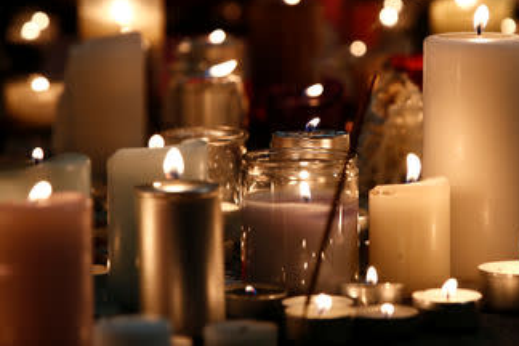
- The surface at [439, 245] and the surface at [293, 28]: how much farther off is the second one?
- 1.8 feet
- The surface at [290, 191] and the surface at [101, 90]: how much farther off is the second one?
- 0.7 feet
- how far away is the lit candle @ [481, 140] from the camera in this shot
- 4.5 feet
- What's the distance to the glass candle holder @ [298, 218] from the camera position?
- 4.4 feet
